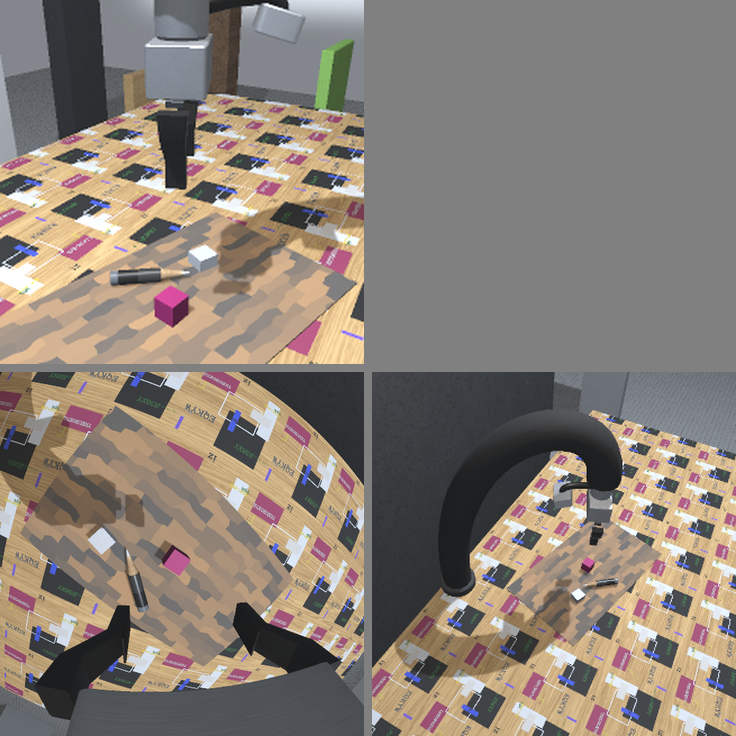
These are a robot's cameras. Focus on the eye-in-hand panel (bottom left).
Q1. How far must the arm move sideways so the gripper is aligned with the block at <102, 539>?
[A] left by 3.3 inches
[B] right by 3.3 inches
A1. A

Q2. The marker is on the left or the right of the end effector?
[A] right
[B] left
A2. B

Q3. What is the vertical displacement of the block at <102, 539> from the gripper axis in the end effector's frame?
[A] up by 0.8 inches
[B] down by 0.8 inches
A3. A

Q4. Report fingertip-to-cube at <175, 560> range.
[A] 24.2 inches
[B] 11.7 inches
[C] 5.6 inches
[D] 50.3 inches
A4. C

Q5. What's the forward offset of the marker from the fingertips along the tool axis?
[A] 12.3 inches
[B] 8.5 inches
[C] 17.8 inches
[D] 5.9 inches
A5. D

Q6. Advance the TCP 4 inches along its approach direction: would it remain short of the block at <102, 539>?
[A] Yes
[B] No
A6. A

